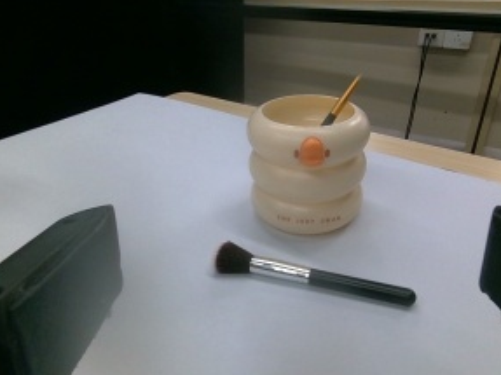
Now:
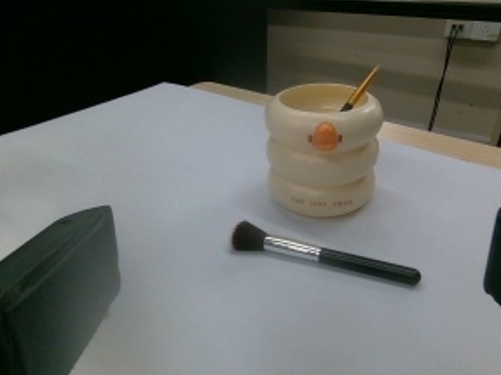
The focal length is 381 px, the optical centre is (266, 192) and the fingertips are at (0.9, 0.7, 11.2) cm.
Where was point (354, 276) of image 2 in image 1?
[347, 298]
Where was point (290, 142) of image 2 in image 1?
[275, 157]
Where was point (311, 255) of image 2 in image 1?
[300, 277]
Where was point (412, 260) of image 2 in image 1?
[405, 279]
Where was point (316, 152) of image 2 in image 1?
[303, 168]
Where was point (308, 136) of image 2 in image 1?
[293, 152]
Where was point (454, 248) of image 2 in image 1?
[446, 264]
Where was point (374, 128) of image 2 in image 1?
[361, 141]
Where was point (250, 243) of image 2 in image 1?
[235, 265]
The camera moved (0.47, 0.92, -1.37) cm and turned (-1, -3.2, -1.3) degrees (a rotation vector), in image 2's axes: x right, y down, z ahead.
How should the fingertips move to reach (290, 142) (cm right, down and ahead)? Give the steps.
Same point in image 1: (275, 157)
Lens distortion: small
Without the rotation = (275, 157) rotated by (1, 3.2, 1.3) degrees = (297, 151)
Shift in y = 151 - 142 = 9 px, too small to triangulate
Depth: about 31.2 cm
Right of the camera = (x - centre x) * depth / focal length = (290 - 266) * 31.2 / 381 = 2.0 cm
Down from the camera = (y - centre y) * depth / focal length = (142 - 192) * 31.2 / 381 = -4.1 cm
Offset = (right, down, depth) - fingertips = (2.0, -4.1, 31.2) - (0.9, 0.7, 11.2) = (1.1, -4.8, 20.0) cm
Between the fingers? no
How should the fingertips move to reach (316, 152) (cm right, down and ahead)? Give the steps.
Same point in image 1: (303, 168)
Lens distortion: small
Without the rotation = (303, 168) rotated by (1, 3.2, 1.3) degrees = (325, 162)
Shift in y = 162 - 152 = 10 px
Pixels from centre = 162 - 192 = -30 px
Depth = (focal length * move down - pixels from centre * move ahead) / shift = (381 * 0.92 - (-30) * (-1.37)) / 10 = (350.52 - 41.1) / 10 = 309.42 / 10 = 30.9 cm
Right of the camera = (x - centre x) * depth / focal length = (316 - 266) * 30.9 / 381 = 4.1 cm
Down from the camera = (y - centre y) * depth / focal length = (152 - 192) * 30.9 / 381 = -3.2 cm
Offset = (right, down, depth) - fingertips = (4.1, -3.2, 30.9) - (0.9, 0.7, 11.2) = (3.2, -3.9, 19.7) cm
Between the fingers? no
